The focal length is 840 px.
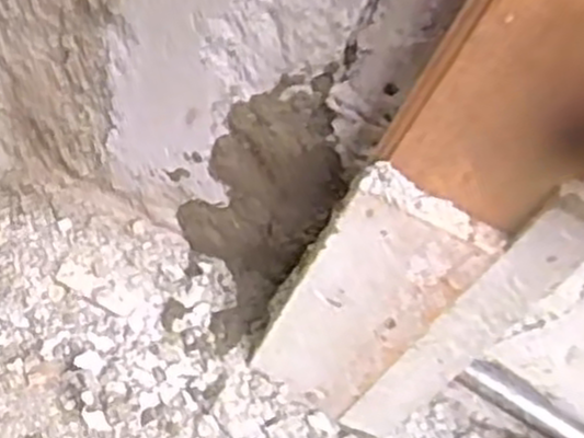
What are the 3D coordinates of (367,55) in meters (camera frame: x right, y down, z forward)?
(0.043, -0.107, 0.615)

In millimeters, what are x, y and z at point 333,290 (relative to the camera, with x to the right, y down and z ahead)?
(26, 54, 637)

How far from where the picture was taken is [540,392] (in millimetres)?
766

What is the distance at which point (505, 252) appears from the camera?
550 mm

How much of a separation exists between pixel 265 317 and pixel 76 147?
240 mm

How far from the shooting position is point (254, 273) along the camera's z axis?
0.799m

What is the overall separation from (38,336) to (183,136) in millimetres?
233

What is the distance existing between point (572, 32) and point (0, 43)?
48.3 cm

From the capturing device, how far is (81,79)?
0.727 metres

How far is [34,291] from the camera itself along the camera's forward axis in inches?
30.96

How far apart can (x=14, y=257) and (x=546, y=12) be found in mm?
533

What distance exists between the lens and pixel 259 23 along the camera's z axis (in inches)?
24.31

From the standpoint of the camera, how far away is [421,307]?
0.611 m

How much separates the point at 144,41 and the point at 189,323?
10.40 inches

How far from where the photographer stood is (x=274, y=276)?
0.790 meters

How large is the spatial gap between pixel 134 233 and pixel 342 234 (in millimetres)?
295

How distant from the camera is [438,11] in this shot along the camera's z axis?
1.841ft

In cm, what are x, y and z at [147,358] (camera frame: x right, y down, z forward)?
(-13.2, 12.8, 75.6)
